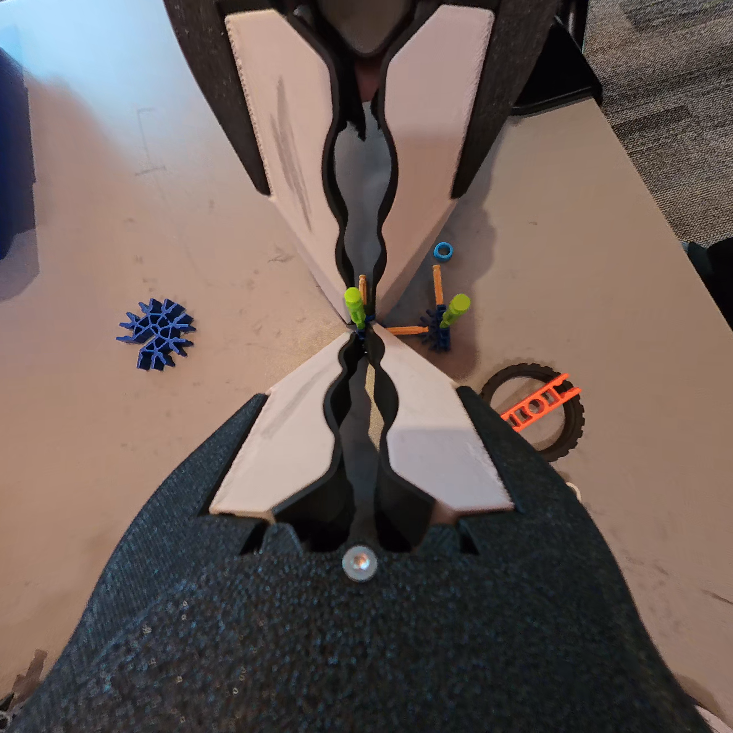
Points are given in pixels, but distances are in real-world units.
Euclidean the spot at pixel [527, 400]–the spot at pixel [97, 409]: 207 mm.
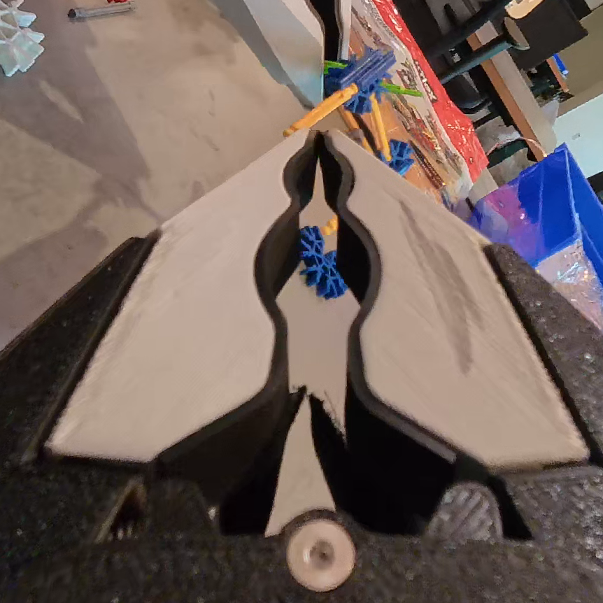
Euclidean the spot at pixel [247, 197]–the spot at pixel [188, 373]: 41 mm.
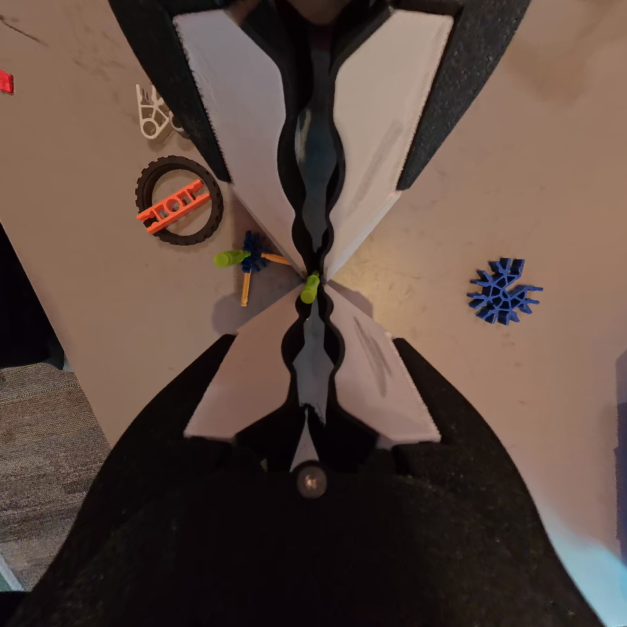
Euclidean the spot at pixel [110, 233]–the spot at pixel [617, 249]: 284 mm.
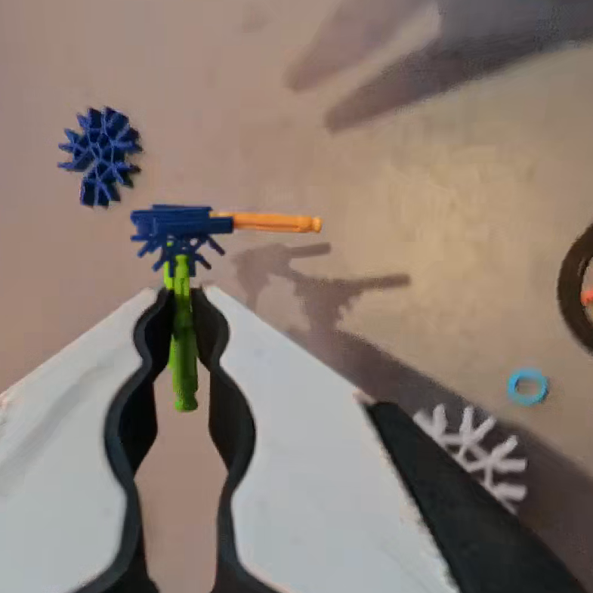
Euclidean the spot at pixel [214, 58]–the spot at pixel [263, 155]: 41 mm.
